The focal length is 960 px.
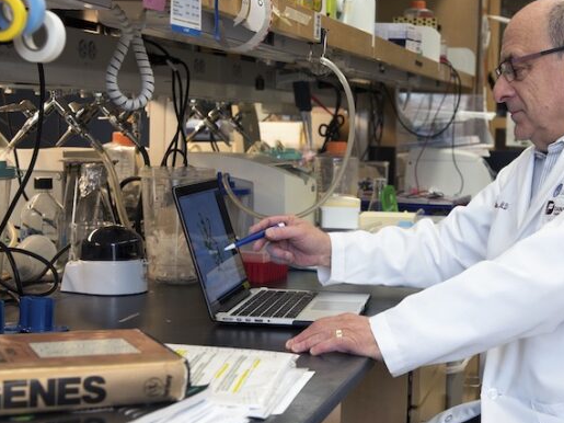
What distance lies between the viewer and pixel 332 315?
5.95 feet

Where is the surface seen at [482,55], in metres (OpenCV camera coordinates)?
(1.01, -0.78, 4.81)

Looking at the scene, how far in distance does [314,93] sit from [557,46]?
220cm

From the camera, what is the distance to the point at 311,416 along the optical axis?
122cm

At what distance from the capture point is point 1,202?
205cm

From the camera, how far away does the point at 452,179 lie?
170 inches

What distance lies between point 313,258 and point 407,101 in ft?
8.76

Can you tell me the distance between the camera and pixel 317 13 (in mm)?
2052

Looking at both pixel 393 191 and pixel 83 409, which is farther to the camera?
pixel 393 191

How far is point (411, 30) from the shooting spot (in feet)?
10.4

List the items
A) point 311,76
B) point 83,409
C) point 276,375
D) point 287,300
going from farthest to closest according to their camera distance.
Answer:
point 311,76
point 287,300
point 276,375
point 83,409

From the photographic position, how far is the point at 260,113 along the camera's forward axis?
4.41 metres

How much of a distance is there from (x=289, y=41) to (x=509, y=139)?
4031 millimetres

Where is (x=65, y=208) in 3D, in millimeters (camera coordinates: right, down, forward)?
(-497, -6, 2238)

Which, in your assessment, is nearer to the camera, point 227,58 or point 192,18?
point 192,18

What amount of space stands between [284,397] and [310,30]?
954 millimetres

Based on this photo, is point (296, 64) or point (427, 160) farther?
point (427, 160)

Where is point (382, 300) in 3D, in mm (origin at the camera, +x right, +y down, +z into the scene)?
(220, 195, 2096)

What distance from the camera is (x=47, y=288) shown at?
2007mm

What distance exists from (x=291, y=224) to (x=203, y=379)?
2.57 feet

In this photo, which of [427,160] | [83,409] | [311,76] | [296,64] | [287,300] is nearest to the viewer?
[83,409]

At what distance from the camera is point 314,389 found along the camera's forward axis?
1358 millimetres

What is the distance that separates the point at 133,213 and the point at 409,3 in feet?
7.63
